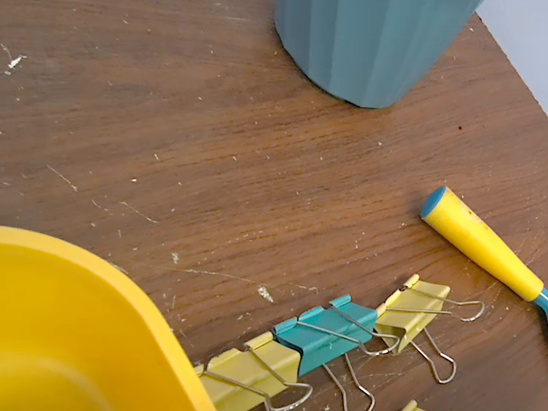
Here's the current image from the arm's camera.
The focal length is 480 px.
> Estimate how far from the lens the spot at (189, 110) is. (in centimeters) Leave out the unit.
30.8
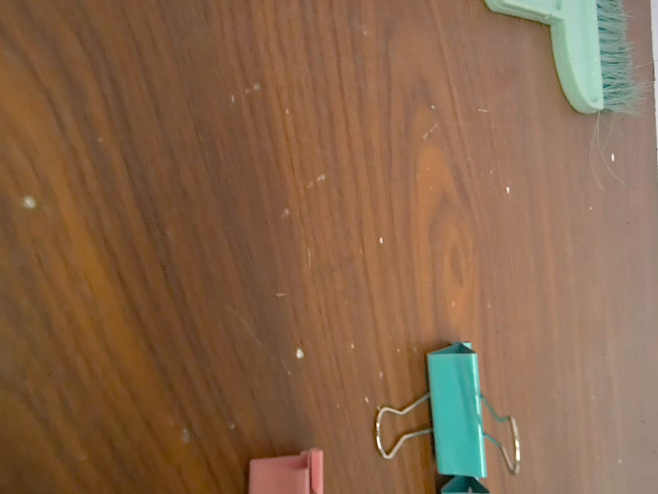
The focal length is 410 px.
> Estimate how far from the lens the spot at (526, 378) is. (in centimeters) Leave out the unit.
25.1
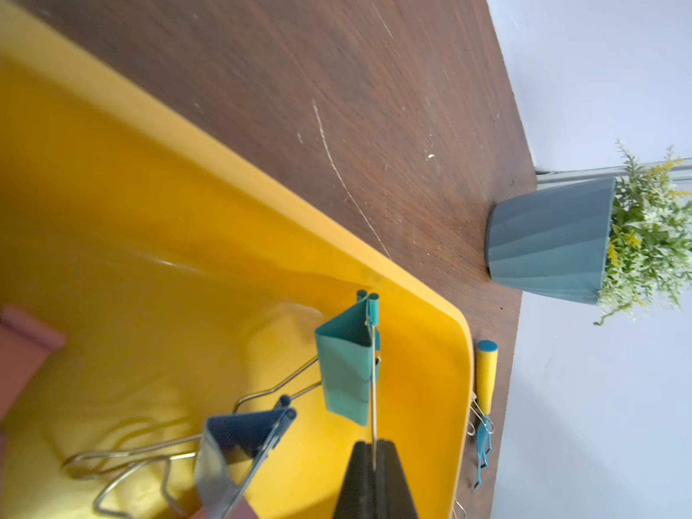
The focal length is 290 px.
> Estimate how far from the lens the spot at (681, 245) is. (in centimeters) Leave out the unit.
25.1
